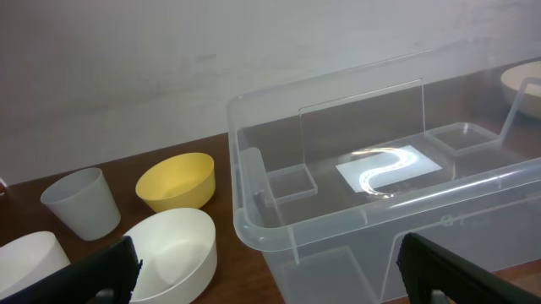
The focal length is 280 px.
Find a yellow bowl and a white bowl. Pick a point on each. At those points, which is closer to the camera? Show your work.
Yellow bowl: at (175, 185), depth ≈ 44.5 cm
White bowl: at (173, 236), depth ≈ 33.9 cm
Depths: 33.9 < 44.5
Closer: white bowl
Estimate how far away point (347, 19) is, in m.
0.555
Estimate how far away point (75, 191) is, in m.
0.389
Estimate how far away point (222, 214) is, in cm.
38.5
